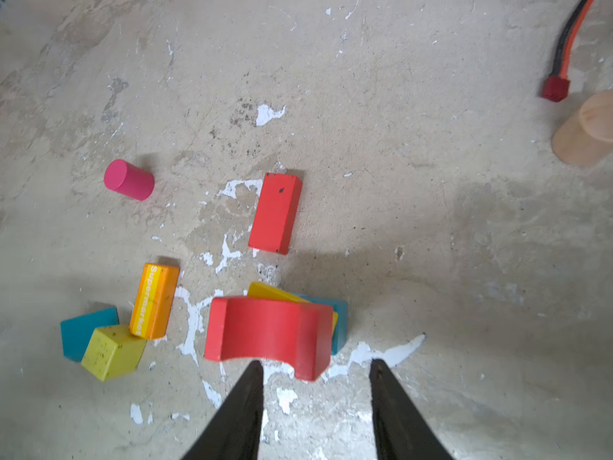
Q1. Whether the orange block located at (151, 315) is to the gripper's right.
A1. No.

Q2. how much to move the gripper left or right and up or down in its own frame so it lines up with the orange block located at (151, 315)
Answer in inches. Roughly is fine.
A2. left: 5, down: 3

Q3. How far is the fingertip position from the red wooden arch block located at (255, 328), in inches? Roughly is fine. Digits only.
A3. 2

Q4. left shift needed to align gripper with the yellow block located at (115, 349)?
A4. Yes.

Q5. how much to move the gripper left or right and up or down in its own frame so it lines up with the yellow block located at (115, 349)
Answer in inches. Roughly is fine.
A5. left: 6, down: 3

